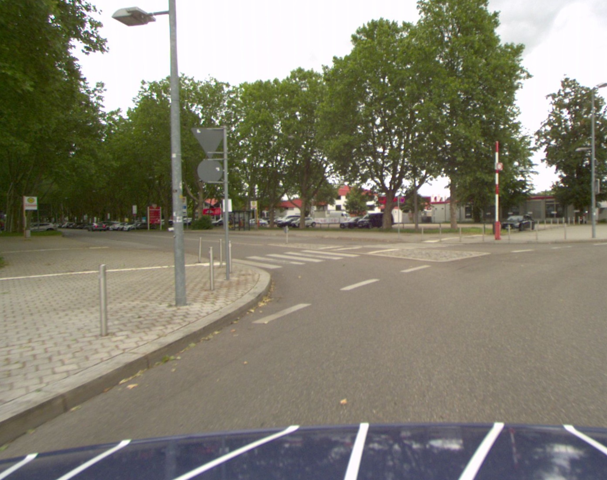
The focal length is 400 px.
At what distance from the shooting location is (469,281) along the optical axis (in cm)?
1004

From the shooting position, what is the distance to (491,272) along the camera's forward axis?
37.1 ft

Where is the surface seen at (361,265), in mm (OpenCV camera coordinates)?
(2131, 895, 13746)

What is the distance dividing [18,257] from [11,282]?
30.0 feet

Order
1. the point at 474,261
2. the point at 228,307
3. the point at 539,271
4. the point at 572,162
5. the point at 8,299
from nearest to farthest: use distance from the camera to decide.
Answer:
the point at 228,307, the point at 8,299, the point at 539,271, the point at 474,261, the point at 572,162

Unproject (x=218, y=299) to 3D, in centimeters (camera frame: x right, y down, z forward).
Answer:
(-161, 118, 853)

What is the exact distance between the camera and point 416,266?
520 inches

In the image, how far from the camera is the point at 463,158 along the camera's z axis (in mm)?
32849

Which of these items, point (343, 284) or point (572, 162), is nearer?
point (343, 284)

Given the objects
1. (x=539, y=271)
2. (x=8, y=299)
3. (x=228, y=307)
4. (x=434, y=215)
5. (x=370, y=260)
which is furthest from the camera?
(x=434, y=215)

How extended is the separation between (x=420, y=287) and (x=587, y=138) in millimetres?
39289

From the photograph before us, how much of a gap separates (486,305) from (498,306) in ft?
0.70

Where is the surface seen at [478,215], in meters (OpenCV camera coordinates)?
(24.72, -3.47, 52.24)

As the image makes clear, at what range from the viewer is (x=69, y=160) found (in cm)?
4535

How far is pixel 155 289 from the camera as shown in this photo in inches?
396

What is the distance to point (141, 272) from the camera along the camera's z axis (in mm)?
13535

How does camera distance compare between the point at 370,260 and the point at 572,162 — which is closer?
the point at 370,260

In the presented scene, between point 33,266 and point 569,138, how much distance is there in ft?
151

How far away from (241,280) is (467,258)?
8.89 meters

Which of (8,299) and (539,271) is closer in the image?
(8,299)

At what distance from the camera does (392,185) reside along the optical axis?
125ft

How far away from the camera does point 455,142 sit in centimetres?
2713

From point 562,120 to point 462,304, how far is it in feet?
146
